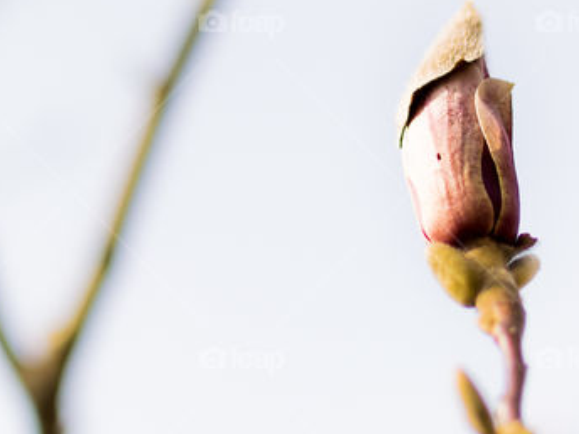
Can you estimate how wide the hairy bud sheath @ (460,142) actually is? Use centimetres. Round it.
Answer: 2 centimetres
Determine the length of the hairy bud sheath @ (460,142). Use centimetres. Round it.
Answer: 4 centimetres
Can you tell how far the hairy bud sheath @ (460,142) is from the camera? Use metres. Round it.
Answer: 0.26 metres
